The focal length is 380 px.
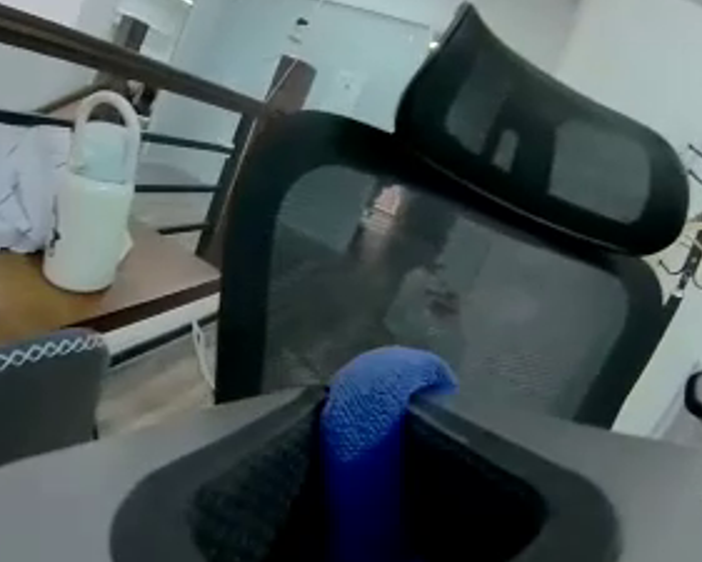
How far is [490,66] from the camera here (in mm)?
269

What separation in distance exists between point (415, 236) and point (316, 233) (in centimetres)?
8.7

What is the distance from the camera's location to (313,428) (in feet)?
0.312

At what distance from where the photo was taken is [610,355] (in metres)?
0.420

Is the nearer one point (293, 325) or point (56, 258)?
point (293, 325)

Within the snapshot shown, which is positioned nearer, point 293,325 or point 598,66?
point 293,325

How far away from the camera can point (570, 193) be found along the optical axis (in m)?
0.338

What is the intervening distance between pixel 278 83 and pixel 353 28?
224.9 cm

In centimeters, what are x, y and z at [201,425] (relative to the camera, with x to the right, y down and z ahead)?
(-3.2, 3.2, 7.9)

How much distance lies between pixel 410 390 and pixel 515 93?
1.020 feet

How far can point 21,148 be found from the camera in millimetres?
421

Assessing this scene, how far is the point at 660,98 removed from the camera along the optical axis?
3.619 feet

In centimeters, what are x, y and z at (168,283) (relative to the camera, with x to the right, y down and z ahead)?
(-24.6, 0.9, 48.7)

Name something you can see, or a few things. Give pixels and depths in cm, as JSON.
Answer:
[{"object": "blue cloth", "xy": [375, 525], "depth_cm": 9.8}, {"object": "headrest", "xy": [540, 143], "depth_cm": 32.0}]

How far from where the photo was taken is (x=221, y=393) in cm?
27.6

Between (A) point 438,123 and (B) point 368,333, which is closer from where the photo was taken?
(A) point 438,123

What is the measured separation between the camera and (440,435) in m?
0.083

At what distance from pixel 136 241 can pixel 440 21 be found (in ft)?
11.425
